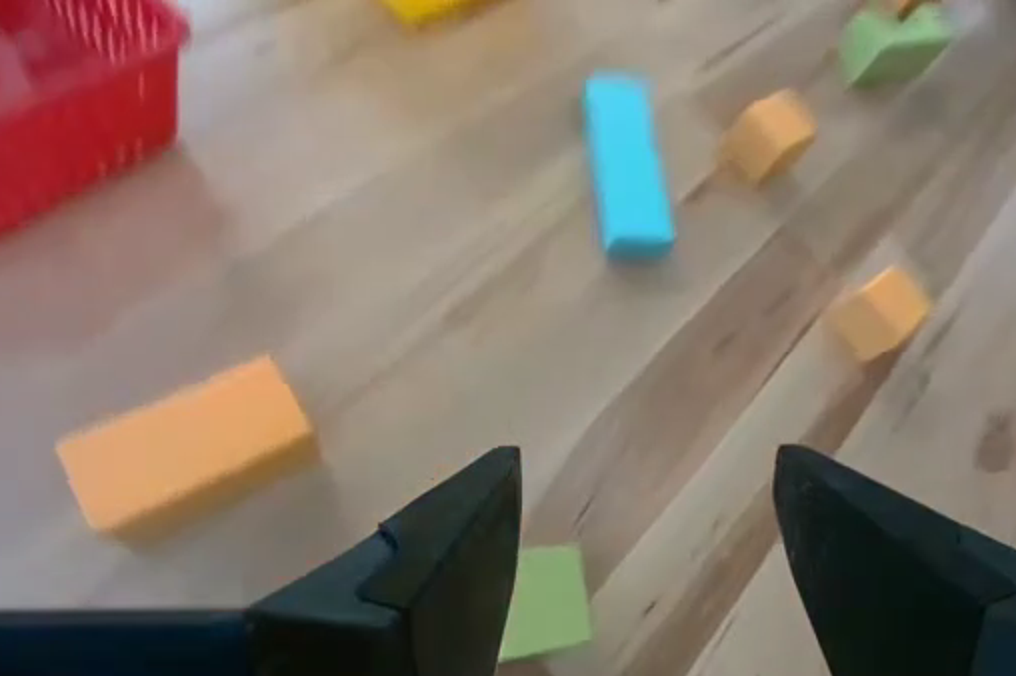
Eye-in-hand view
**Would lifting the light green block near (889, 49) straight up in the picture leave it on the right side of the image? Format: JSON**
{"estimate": "yes"}

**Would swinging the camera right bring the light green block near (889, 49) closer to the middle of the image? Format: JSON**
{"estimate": "yes"}

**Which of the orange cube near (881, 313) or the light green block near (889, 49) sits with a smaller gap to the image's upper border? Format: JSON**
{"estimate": "the light green block"}

